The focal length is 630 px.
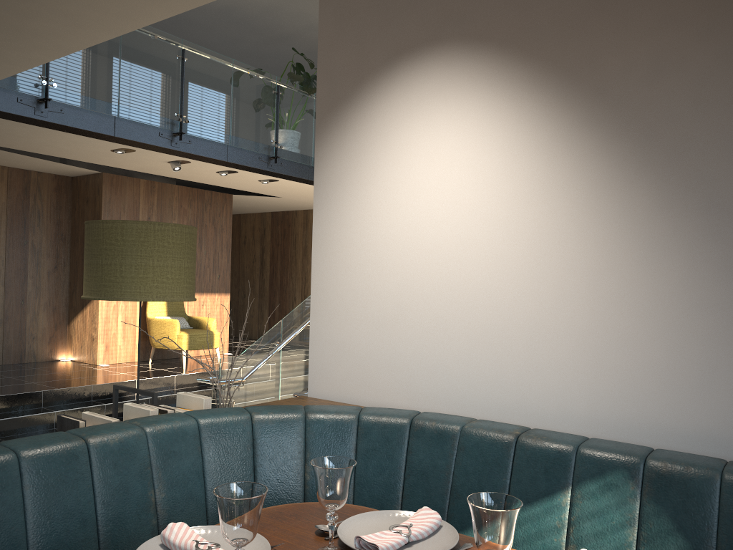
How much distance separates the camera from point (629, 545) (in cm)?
155

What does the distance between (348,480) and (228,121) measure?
6945 mm

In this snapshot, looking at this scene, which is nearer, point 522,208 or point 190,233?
point 522,208

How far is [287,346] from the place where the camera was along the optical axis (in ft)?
20.5

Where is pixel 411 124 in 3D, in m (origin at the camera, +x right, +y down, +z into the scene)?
(0.16, -0.56, 2.23)

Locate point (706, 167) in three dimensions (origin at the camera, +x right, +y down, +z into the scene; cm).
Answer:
(90, -31, 168)

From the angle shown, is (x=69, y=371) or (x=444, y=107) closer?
(x=444, y=107)

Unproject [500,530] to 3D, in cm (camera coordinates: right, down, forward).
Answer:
(23, 42, 109)

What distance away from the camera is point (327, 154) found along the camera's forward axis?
246 centimetres

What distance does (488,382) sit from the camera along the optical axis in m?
2.04

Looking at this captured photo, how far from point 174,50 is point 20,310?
4.35 m

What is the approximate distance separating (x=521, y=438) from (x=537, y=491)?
15 cm

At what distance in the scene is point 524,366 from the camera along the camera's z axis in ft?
6.47

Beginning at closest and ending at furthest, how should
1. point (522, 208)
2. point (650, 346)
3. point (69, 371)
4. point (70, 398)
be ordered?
point (650, 346), point (522, 208), point (70, 398), point (69, 371)

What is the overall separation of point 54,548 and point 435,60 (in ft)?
6.00

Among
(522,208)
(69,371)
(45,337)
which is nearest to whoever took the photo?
(522,208)

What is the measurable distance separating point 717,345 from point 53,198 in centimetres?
932

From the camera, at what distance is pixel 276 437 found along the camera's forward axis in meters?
1.97

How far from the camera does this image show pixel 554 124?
1926mm

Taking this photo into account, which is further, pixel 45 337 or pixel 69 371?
pixel 45 337

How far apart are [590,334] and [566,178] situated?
18.5 inches

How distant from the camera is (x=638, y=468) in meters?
1.59

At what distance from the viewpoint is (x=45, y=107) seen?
5.87 metres
